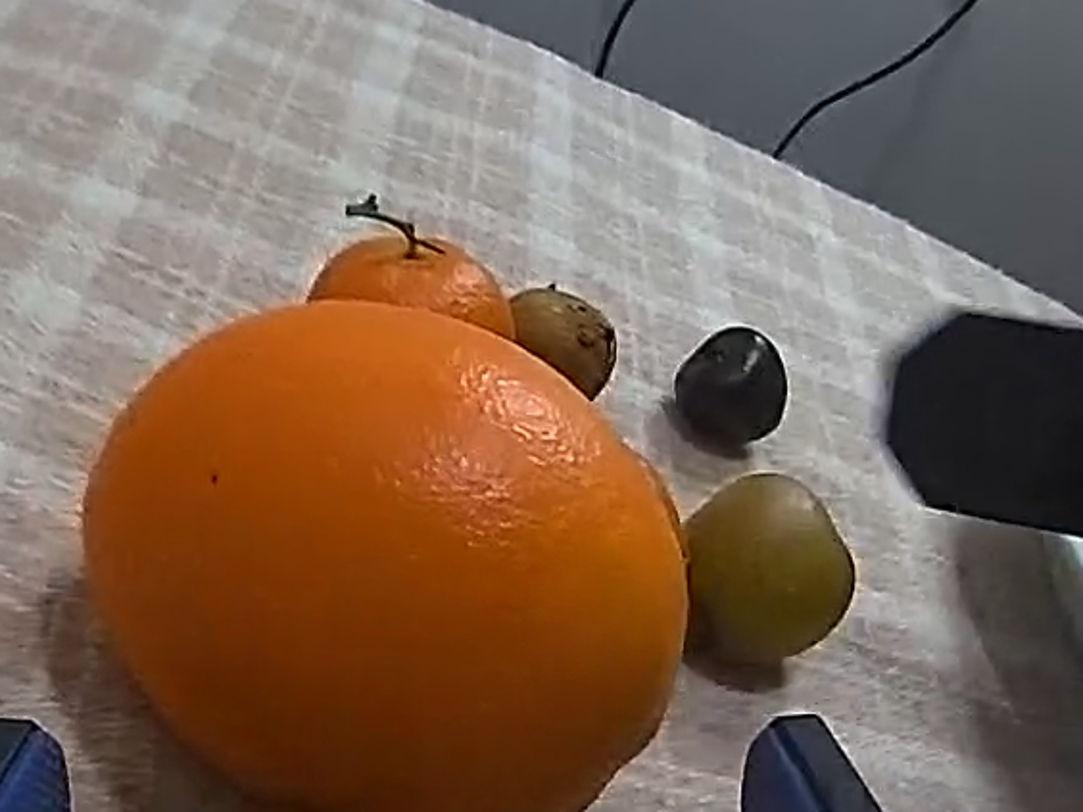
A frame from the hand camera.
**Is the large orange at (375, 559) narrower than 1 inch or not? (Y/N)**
N

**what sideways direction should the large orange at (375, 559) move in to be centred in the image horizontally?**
right

